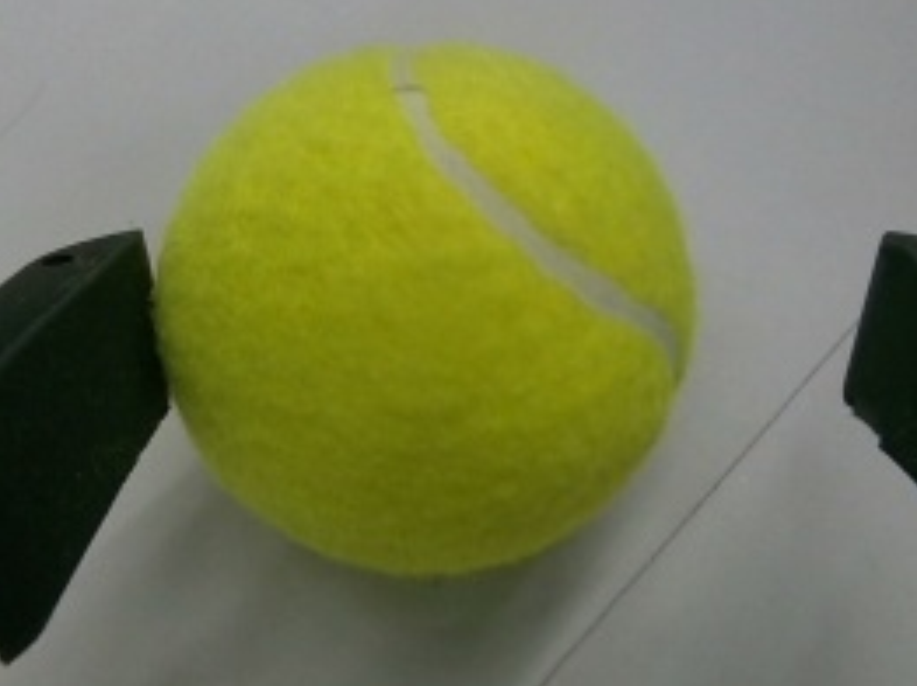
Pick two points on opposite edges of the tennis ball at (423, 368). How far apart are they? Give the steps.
Actual span ≈ 5.6 cm
Opposite edges: (423, 47), (423, 572)
Apparent span = 572 - 47 = 525 px
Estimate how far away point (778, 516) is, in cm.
12.7
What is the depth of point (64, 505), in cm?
7.1
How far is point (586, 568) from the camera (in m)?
0.12
